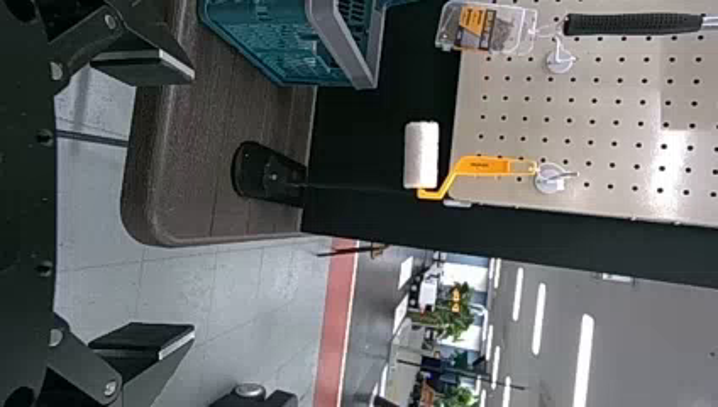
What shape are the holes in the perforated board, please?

The holes are round.

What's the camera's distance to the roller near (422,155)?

0.453 m

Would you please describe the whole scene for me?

The photo is a sideways view of an indoor space, with dark gripper parts along the left edge. A teal and grey basket sits on a dark brown surface, and a small paint roller with a yellow frame hangs on a perforated board beside it. In the background there are a tiled floor with a red strip, some green plants and bright ceiling lights.

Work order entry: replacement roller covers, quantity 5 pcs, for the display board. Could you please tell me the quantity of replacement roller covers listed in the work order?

5 pcs

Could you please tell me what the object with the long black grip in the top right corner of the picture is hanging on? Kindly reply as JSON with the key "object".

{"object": "pegboard"}

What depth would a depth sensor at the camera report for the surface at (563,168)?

0.506 m

